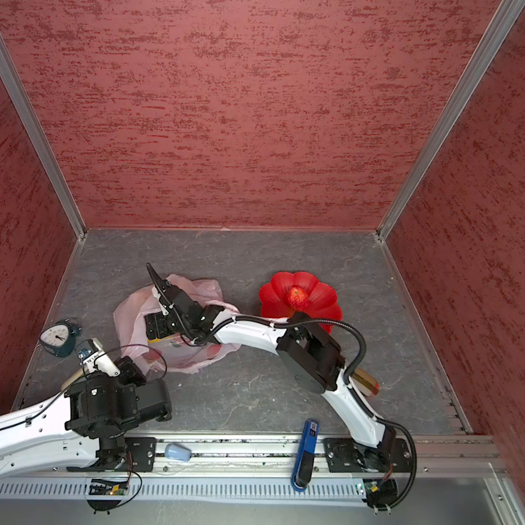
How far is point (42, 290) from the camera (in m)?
1.02
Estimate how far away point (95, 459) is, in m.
0.63
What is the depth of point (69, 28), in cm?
75.9
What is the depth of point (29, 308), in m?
0.95
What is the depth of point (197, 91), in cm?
85.7
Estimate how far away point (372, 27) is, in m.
0.75
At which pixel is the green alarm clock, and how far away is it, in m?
(58, 338), 0.903 m
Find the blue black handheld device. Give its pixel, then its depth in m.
(302, 470), 0.694 m
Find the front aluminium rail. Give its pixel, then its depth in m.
(212, 456), 0.767 m
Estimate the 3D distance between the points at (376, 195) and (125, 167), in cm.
88.9
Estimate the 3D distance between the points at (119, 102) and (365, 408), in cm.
96.3
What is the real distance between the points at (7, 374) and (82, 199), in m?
0.62
